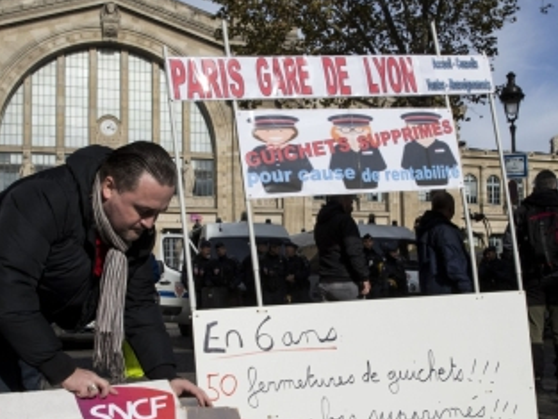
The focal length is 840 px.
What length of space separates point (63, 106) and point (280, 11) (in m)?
31.9

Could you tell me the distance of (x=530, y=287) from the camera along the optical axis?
8.49 meters

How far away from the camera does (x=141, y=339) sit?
3.16 metres

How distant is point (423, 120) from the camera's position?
4297 millimetres

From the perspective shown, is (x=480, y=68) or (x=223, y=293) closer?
(x=480, y=68)

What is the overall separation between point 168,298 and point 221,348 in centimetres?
1495

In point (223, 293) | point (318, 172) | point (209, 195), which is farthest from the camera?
point (209, 195)

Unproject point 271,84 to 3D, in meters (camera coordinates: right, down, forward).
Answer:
(-0.04, -0.58, 3.93)

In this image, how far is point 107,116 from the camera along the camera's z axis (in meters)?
48.6

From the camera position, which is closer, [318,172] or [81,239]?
[81,239]

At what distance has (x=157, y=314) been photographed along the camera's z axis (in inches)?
127

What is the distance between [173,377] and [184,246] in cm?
100

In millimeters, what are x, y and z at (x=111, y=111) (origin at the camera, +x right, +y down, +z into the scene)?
(-9789, -5710, 48691)

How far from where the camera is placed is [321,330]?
3652 millimetres

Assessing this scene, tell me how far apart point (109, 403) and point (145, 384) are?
14 centimetres

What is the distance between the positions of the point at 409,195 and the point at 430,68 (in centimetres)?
4480

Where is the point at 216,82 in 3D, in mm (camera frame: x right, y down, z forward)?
(-287, -576, 3845)

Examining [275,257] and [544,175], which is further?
[275,257]

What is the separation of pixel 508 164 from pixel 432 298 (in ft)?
46.9

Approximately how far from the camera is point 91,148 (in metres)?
3.16

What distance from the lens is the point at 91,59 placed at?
48.8 metres

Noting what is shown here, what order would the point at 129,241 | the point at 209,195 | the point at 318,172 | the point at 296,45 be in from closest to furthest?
the point at 129,241, the point at 318,172, the point at 296,45, the point at 209,195

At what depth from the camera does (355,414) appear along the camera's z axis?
3.68 metres
